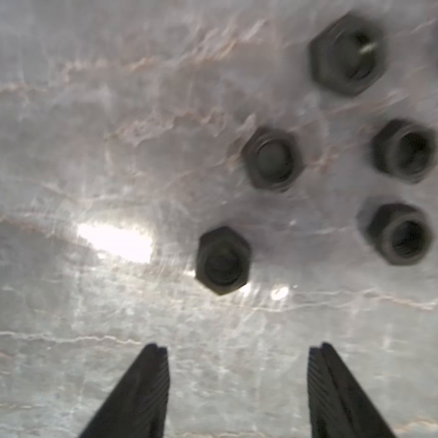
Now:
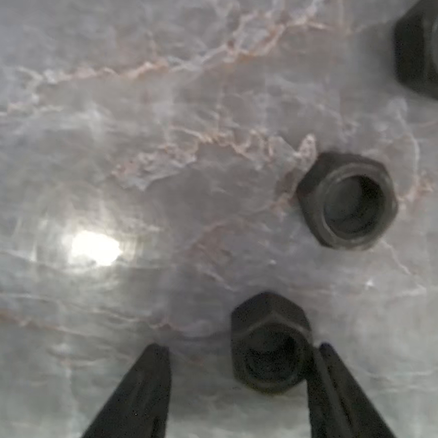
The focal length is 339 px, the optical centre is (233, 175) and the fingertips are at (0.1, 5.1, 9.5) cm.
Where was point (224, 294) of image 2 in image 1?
[190, 223]
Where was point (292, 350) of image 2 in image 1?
[238, 265]
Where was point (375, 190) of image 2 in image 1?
[290, 153]
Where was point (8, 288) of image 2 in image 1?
[38, 209]
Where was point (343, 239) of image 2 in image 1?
[268, 185]
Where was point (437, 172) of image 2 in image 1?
[340, 145]
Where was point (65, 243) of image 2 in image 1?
[80, 180]
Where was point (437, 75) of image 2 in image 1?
[329, 79]
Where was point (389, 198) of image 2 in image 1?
[298, 157]
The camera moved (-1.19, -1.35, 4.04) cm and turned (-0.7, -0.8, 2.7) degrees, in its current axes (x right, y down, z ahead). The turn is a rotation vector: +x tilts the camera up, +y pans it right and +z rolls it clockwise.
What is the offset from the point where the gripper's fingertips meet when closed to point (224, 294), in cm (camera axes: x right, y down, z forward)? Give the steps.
Match in image 1: (190, 223)
Lens distortion: small
Corrected for the turn = (190, 223) rotated by (0.7, 0.8, -2.7) degrees = (197, 221)
Parallax in y = 221 - 294 = -73 px
Pixels from centre = 221 - 175 = 46 px
Depth = (focal length * move down - pixels from centre * move ahead) / parallax = (339 * (-1.35) - 46 * 4.04) / (-73) = (-457.65 - 185.84) / (-73) = -643.49 / (-73) = 8.8 cm
Right of the camera: about -0.2 cm
Down from the camera: about 2.9 cm
From the fingertips = (right, down, depth) - fingertips = (-0.2, 2.9, 8.8) - (0.1, 5.1, 9.5) = (-0.3, -2.2, -0.7) cm
Between the fingers? no
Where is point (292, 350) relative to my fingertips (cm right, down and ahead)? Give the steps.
Match in image 1: (238, 265)
Lens distortion: small
Corrected for the turn = (238, 265) rotated by (0.7, 0.8, -2.7) degrees = (247, 260)
Parallax in y = 260 - 350 = -90 px
Pixels from centre = 260 - 175 = 85 px
Depth = (focal length * move down - pixels from centre * move ahead) / parallax = (339 * (-1.35) - 85 * 4.04) / (-90) = (-457.65 - 343.4) / (-90) = -801.05 / (-90) = 8.9 cm
Right of the camera: about 1.5 cm
Down from the camera: about 4.3 cm
From the fingertips = (right, down, depth) - fingertips = (1.5, 4.3, 8.9) - (0.1, 5.1, 9.5) = (1.4, -0.8, -0.6) cm
Between the fingers? yes
